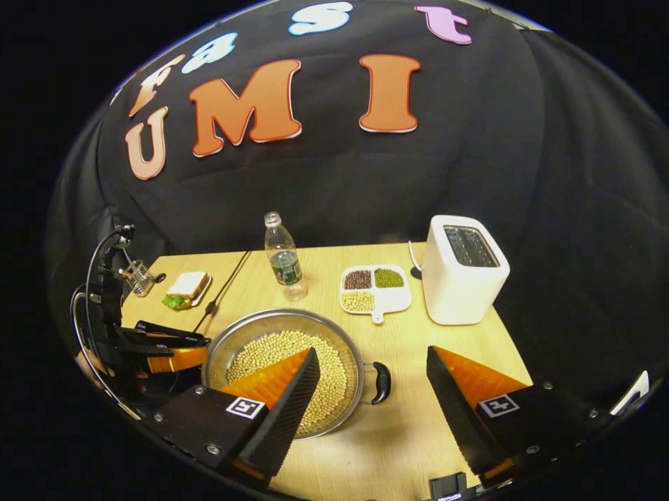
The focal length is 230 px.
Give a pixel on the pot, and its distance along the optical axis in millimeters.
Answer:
(251,332), 407 millimeters

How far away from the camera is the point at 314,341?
397 mm

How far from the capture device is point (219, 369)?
33.6cm

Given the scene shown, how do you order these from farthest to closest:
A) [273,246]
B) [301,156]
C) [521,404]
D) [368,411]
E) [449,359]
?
[301,156], [273,246], [368,411], [449,359], [521,404]

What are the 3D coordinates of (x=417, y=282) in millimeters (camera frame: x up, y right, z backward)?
(-90, 211, -556)

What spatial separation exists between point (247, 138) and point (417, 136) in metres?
0.497

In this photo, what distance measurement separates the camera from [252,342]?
0.404 metres

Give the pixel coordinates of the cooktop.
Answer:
[164,328]

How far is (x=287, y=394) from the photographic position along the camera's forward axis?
8.5 cm

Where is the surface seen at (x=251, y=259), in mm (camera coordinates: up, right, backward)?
(-25, -263, -690)

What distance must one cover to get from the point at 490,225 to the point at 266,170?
2.550 ft

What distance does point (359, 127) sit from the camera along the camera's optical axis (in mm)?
570

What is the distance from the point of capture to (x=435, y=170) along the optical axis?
0.629 meters

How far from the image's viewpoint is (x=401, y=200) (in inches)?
27.93

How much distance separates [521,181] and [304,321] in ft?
2.639

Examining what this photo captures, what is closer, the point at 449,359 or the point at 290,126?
the point at 449,359

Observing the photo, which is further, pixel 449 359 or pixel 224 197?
pixel 224 197

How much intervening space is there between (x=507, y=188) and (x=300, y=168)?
0.670 metres

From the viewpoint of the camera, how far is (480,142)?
0.522 meters
